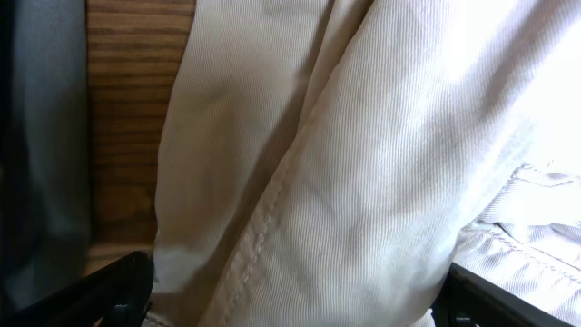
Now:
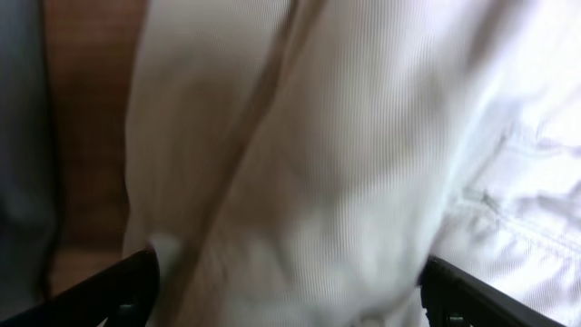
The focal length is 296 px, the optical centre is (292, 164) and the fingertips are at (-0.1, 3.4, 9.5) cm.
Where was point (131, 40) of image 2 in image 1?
[164, 71]
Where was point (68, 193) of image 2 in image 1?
[101, 212]
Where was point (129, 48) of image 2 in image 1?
[162, 79]
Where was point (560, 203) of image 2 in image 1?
[573, 234]
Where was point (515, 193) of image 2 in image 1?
[526, 219]
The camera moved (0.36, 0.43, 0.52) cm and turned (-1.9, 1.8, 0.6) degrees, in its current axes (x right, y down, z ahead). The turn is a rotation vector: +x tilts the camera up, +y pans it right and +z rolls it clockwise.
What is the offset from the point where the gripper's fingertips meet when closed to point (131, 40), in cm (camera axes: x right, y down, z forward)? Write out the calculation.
Match in image 1: (164, 71)
Lens distortion: small
Corrected for the turn = (164, 71) rotated by (1.9, -1.8, -0.6) degrees = (150, 60)
Disparity in y = 60 - 40 = 20 px
Pixels from centre = 60 - 164 = -104 px
Depth = (focal length * move down - pixels from centre * move ahead) / disparity = (296 * 0.43 - (-104) * 0.52) / 20 = (127.28 - (-54.08)) / 20 = 181.36 / 20 = 9.1 cm
Right of the camera = (x - centre x) * depth / focal length = (131 - 292) * 9.1 / 296 = -4.9 cm
Down from the camera = (y - centre y) * depth / focal length = (40 - 164) * 9.1 / 296 = -3.8 cm
From the fingertips = (right, down, depth) - fingertips = (-4.9, -3.8, 9.1) - (-0.1, 3.4, 9.5) = (-4.8, -7.2, -0.4) cm
Between the fingers? no
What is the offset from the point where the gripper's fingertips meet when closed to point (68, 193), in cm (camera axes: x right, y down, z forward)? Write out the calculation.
Match in image 1: (101, 212)
Lens distortion: small
Corrected for the turn = (101, 212) rotated by (1.9, -1.8, -0.6) degrees = (89, 205)
Disparity in x = 89 - 68 = 21 px
Pixels from centre = 89 - 292 = -203 px
Depth = (focal length * move right - pixels from centre * move ahead) / disparity = (296 * 0.36 - (-203) * 0.52) / 21 = (106.56 - (-105.56)) / 21 = 212.12 / 21 = 10.1 cm
Right of the camera = (x - centre x) * depth / focal length = (68 - 292) * 10.1 / 296 = -7.6 cm
Down from the camera = (y - centre y) * depth / focal length = (193 - 164) * 10.1 / 296 = 1.0 cm
From the fingertips = (right, down, depth) - fingertips = (-7.6, 1.0, 10.1) - (-0.1, 3.4, 9.5) = (-7.5, -2.4, 0.6) cm
Between the fingers? no
